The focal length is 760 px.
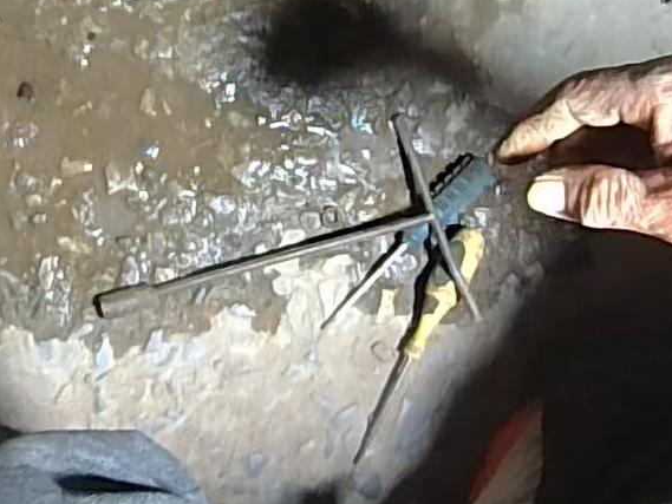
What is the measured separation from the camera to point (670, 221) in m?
0.301

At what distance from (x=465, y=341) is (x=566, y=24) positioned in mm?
294

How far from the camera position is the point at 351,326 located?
0.659 meters

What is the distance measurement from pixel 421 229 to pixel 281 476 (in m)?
0.240

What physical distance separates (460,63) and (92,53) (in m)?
0.308

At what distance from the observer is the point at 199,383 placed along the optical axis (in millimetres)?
627

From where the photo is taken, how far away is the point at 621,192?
310 mm

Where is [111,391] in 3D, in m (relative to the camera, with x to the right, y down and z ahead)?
(-0.181, 0.113, 0.606)

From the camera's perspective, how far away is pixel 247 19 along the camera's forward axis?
23.74 inches

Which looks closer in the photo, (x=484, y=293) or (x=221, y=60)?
(x=221, y=60)

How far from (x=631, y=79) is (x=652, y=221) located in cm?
5.6

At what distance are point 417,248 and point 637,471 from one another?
0.242 m

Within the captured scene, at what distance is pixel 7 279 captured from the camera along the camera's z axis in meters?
0.575

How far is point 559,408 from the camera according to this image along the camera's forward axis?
62.0cm

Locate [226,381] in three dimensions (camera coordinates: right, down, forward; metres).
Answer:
(-0.092, 0.108, 0.634)

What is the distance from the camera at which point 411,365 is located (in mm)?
673

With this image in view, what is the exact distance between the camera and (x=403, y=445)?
677 millimetres

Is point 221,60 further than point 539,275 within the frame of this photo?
No

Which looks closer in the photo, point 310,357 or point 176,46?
point 176,46

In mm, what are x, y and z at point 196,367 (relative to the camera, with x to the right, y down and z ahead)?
(-115, 95, 625)

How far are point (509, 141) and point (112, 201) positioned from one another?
35.2cm
